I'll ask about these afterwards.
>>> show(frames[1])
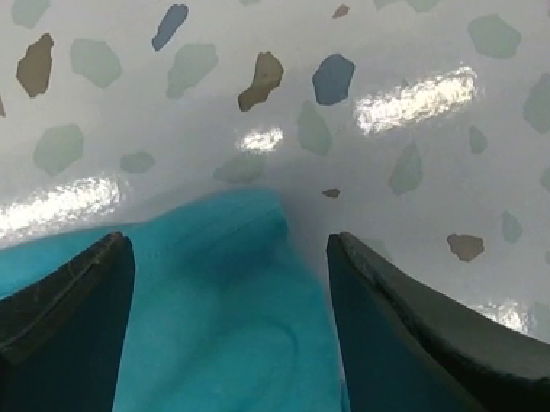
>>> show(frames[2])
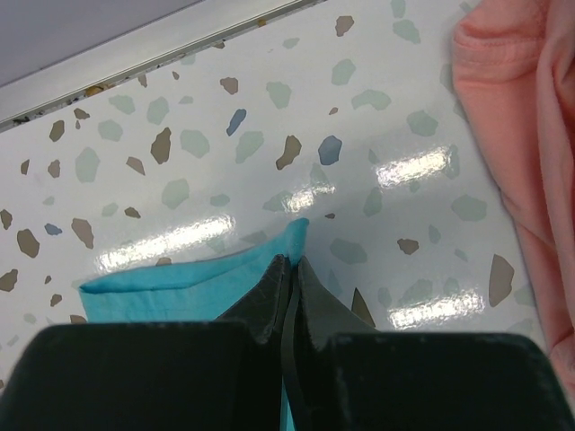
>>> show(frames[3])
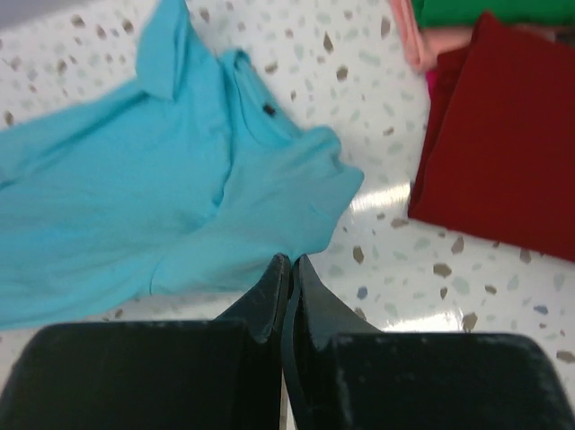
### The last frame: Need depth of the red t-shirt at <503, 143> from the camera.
Approx. 36.1 cm

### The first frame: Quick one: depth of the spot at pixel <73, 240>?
Approx. 18.7 cm

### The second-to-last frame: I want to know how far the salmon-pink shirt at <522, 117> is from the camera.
Approx. 16.4 cm

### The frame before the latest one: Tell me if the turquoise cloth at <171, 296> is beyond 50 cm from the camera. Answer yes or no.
No

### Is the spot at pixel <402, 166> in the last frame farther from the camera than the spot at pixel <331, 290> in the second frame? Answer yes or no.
Yes

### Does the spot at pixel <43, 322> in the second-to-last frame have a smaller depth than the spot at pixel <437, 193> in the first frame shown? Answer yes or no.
No

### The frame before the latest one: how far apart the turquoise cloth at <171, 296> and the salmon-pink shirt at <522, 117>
Approx. 20.9 cm

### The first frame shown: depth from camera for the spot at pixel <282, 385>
Approx. 19.1 cm

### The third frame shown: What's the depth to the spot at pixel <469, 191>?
Approx. 36.7 cm

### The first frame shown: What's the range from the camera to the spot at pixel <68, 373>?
Approx. 9.3 cm

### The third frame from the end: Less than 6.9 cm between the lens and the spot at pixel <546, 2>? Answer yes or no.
No

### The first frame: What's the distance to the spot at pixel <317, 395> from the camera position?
Approx. 19.1 cm

